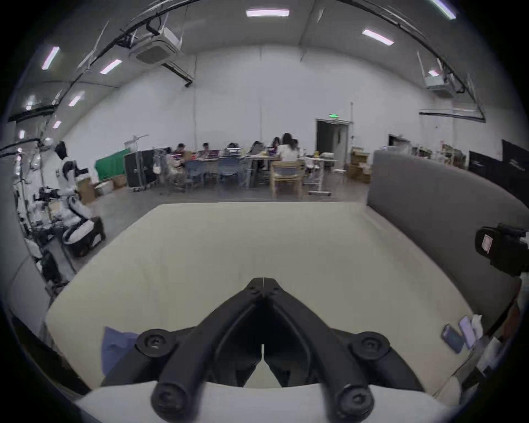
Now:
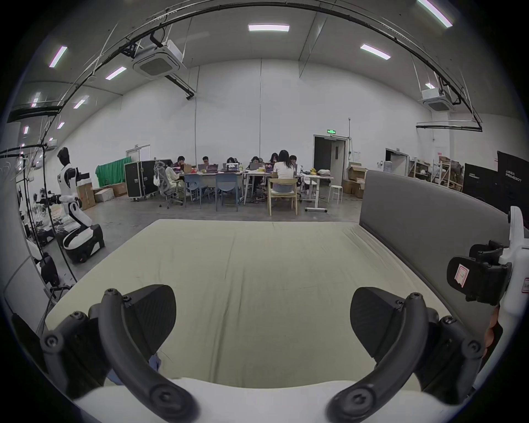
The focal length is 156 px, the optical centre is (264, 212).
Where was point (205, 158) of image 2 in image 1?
[205, 144]
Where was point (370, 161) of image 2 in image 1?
[372, 146]
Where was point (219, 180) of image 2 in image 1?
[220, 165]
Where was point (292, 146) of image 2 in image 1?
[293, 130]
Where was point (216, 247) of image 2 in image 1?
[222, 227]
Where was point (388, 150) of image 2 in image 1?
[390, 136]
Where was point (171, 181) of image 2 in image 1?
[172, 168]
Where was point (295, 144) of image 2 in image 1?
[296, 128]
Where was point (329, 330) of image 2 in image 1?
[350, 310]
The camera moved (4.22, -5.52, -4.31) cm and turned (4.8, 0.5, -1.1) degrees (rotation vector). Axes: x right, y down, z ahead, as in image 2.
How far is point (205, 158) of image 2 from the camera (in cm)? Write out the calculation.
Match in image 1: (205, 144)
Lens distortion: too large to triangulate
Estimated depth ≈ 488.7 cm
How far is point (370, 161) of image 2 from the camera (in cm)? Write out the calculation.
Match in image 1: (372, 146)
Lens distortion: too large to triangulate
Estimated depth ≈ 572.6 cm
